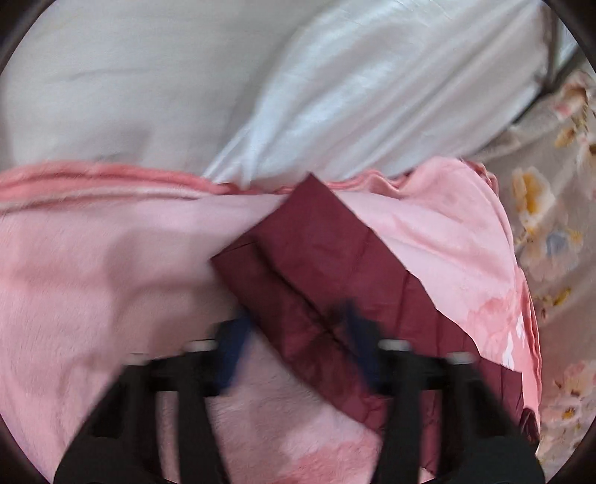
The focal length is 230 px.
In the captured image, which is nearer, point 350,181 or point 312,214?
point 312,214

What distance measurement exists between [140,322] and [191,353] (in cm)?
5.8

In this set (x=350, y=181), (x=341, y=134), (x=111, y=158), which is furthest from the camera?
(x=350, y=181)

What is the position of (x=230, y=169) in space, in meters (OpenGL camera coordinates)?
(-0.054, 0.058, -0.171)

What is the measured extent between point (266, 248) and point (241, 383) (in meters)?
0.086

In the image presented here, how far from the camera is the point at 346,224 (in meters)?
0.186

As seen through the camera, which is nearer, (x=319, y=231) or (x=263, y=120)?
(x=263, y=120)

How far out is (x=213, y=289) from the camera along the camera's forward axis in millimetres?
131

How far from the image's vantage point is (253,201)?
17.7 cm

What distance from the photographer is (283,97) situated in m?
0.127

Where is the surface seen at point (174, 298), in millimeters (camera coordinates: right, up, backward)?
(-72, -33, -118)

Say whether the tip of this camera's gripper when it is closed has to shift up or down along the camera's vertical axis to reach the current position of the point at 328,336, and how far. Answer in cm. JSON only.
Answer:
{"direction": "down", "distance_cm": 2.5}

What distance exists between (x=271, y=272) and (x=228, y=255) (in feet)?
0.094

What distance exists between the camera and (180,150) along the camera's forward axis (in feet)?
0.467

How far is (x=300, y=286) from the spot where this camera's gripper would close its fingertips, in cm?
1.2

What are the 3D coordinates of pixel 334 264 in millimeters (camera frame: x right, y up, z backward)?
(26, -17, -163)

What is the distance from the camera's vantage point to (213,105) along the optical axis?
12.3 centimetres

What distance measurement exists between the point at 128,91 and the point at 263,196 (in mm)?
134

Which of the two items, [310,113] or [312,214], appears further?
[312,214]

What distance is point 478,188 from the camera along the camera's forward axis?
0.327 meters

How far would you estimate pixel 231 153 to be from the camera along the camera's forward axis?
6.26 inches

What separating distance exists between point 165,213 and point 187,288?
0.055 metres

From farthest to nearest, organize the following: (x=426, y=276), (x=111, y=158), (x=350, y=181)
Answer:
(x=350, y=181) > (x=426, y=276) > (x=111, y=158)

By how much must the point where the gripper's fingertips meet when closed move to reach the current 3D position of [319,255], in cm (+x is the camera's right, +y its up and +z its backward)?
(1.6, 2.5, -3.0)

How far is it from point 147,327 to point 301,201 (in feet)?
0.467

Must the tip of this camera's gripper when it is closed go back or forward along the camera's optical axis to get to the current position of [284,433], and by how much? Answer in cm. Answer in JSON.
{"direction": "back", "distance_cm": 2.9}

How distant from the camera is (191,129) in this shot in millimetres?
132
